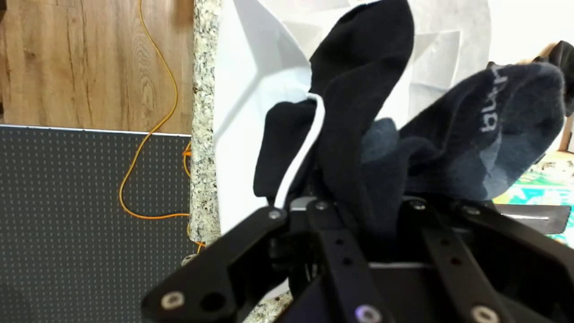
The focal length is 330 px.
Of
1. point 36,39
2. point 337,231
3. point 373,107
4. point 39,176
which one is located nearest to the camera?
point 337,231

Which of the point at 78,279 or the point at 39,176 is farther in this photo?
the point at 78,279

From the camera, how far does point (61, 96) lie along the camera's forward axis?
1.217 m

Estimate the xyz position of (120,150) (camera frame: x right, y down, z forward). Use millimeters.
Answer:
(-664, -48, 1296)

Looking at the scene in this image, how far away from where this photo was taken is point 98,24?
1175 millimetres

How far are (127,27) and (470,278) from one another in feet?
4.514

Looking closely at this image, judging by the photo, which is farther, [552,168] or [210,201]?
[552,168]

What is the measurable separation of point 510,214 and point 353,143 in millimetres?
551

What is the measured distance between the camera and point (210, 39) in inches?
18.66

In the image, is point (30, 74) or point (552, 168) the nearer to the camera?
point (552, 168)

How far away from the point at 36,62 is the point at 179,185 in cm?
66.5

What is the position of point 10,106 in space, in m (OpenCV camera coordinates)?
(-1.014, -0.204, 1.200)

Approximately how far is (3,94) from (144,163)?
0.530 m

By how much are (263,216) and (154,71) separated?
127.9 centimetres

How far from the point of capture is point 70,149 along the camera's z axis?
1.268m

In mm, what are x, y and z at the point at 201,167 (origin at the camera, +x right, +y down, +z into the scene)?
(-139, 9, 521)

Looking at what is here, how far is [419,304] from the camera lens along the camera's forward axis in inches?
3.25

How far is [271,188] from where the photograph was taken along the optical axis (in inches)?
6.19

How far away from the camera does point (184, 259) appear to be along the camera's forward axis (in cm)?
9.6

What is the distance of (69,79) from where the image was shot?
47.45 inches

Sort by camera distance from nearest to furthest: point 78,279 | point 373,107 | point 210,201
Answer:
point 373,107
point 210,201
point 78,279

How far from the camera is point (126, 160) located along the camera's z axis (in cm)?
130.9

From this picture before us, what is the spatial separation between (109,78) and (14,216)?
2.219 feet
